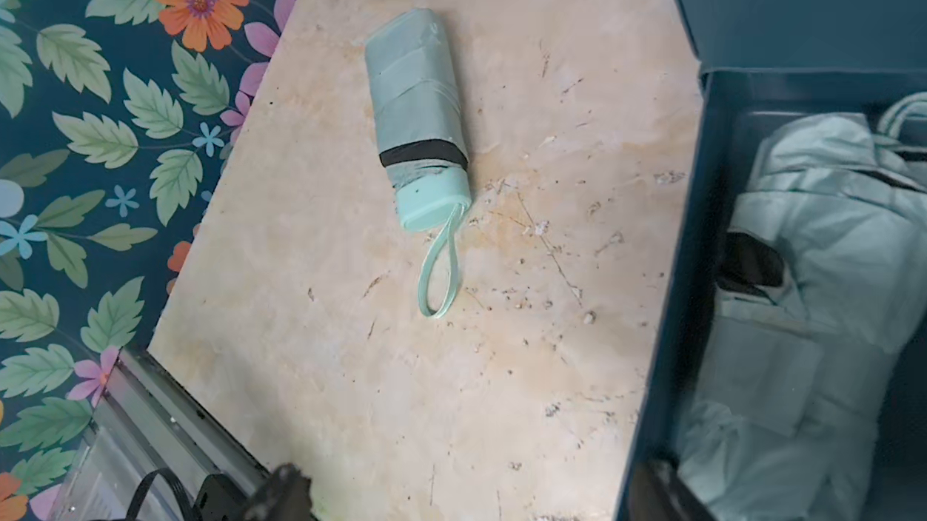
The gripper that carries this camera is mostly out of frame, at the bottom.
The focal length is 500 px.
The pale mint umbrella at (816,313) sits 0.146 m from the gripper's fingertips.
